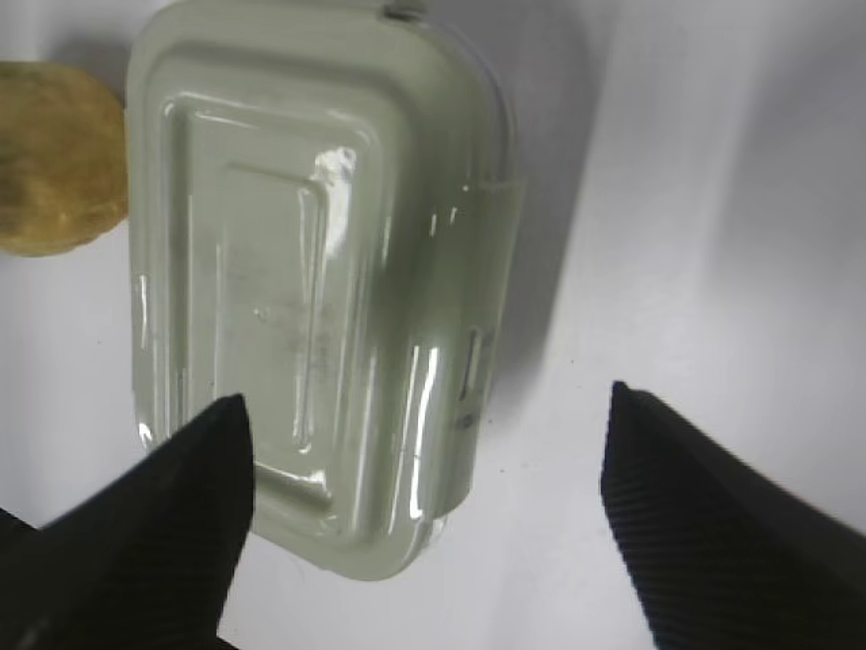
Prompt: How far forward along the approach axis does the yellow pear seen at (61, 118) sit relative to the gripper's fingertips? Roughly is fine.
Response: ~5 in.

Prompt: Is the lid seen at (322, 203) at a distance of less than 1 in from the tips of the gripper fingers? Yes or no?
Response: No.

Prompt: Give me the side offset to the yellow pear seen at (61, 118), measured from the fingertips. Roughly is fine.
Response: Left: 5 in.

